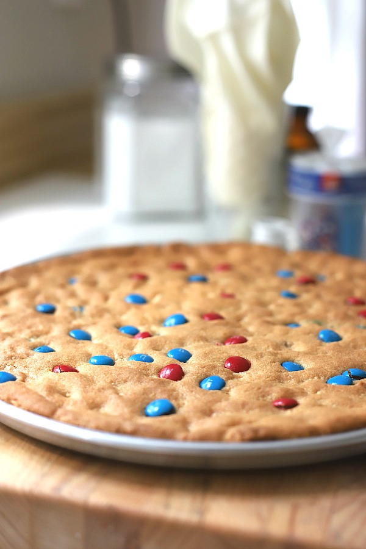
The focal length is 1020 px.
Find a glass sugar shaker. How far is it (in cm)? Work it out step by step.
Location: (150, 140)
Endpoints: (145, 56), (155, 218)
Apparent size = √((155 − 145)² + (218 − 56)²) = 162 px
Actual size ≈ 16.6 cm
Depth = focal length × actual size / apparent size = 1020 × 16.6 / 162 = 104.5 cm
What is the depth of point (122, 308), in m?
0.783
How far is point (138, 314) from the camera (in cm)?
77.3
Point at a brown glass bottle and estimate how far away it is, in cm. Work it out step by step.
Location: (300, 133)
Endpoints: (298, 106), (301, 152)
Apparent size = √((301 − 298)² + (152 − 106)²) = 46 px
Actual size ≈ 4.8 cm
Depth = focal length × actual size / apparent size = 1020 × 4.8 / 46 = 106.4 cm
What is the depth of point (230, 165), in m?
0.958
